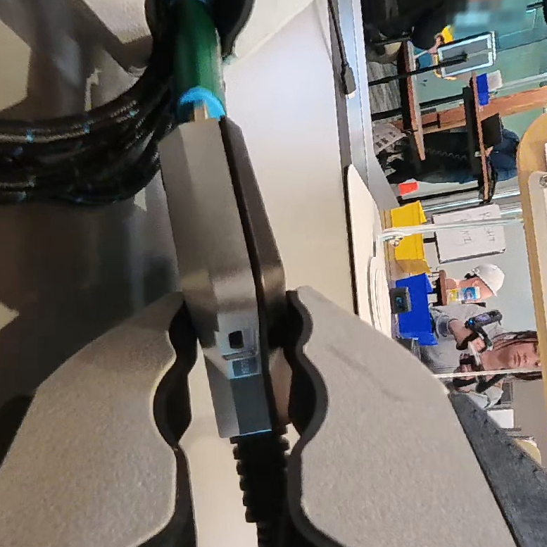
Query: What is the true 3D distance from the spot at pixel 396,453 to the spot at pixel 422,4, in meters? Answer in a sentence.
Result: The real-world distance between the spot at pixel 396,453 and the spot at pixel 422,4 is approximately 4.299 m.
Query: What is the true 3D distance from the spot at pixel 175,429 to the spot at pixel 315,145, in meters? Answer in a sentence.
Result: The real-world distance between the spot at pixel 175,429 and the spot at pixel 315,145 is approximately 0.328 m.
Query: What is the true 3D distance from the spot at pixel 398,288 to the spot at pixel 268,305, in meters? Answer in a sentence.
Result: The real-world distance between the spot at pixel 398,288 and the spot at pixel 268,305 is approximately 1.742 m.
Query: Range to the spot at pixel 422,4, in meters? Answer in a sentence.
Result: The spot at pixel 422,4 appears at a camera distance of 3.918 m.
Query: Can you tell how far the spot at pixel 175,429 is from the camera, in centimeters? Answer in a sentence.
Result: The distance from the camera to the spot at pixel 175,429 is 10.1 cm.
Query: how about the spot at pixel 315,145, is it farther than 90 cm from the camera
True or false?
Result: False
